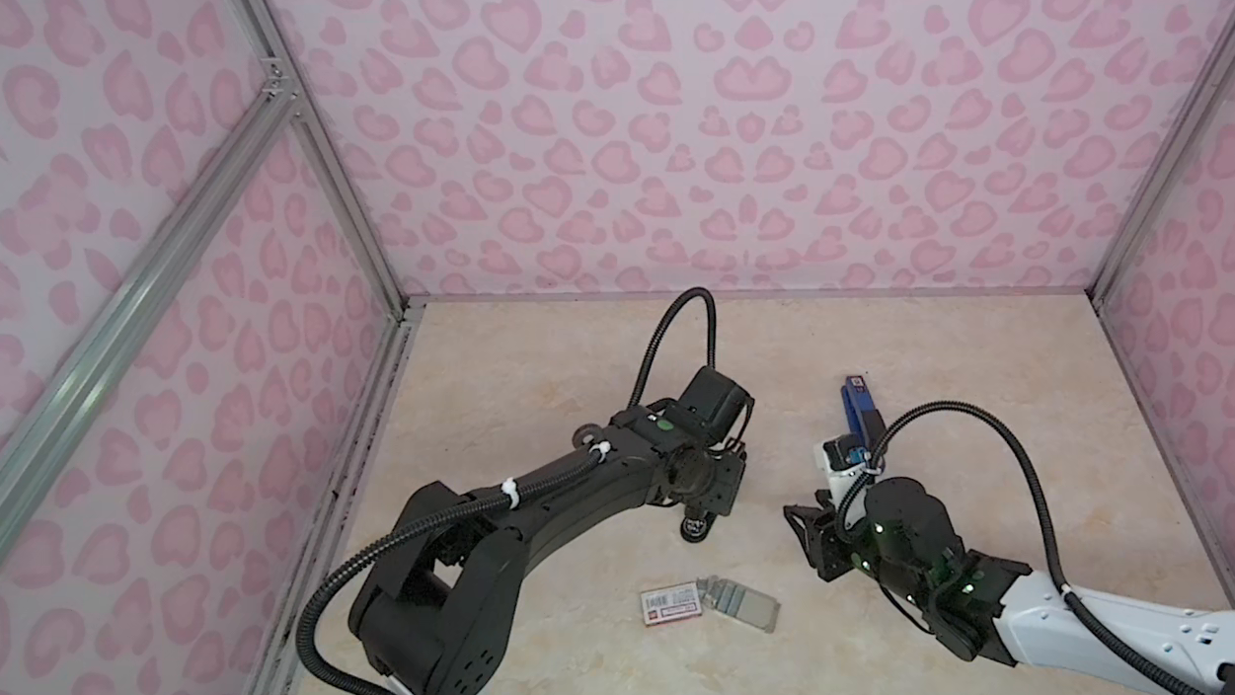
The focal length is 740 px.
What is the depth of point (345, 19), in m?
0.908
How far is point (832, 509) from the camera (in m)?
0.768
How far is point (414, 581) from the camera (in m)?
0.498
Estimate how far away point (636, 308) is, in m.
1.223
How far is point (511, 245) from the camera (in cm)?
117.8
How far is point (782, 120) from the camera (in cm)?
102.8
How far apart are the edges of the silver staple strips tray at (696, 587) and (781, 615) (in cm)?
10.7
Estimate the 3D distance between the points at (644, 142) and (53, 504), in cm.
76.4
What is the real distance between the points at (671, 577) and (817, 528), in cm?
25.4
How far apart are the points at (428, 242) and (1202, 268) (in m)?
1.146
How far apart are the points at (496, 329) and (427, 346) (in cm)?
11.0
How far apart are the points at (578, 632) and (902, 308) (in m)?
0.718
